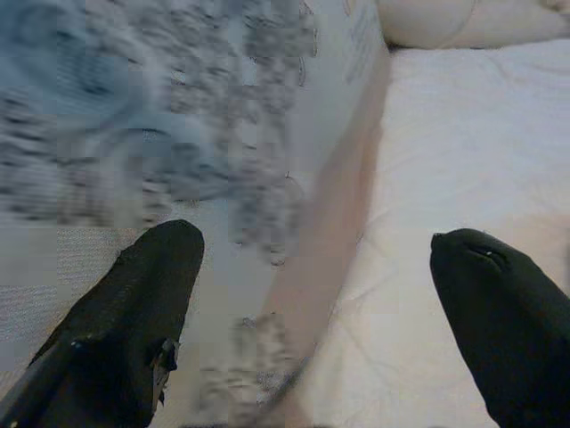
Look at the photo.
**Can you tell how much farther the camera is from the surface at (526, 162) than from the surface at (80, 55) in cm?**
38.9 centimeters.

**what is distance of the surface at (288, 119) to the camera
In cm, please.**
31.1 centimeters.

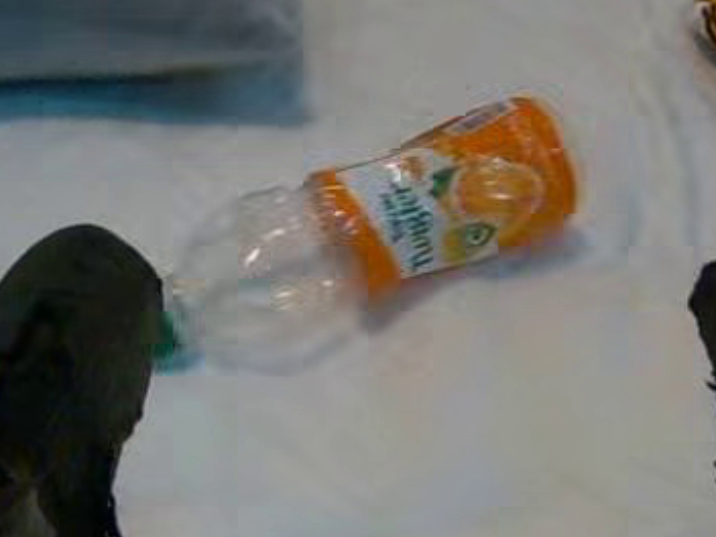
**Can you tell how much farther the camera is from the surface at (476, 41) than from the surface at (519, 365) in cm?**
16.5 centimeters.

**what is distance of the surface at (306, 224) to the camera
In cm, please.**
34.4 centimeters.

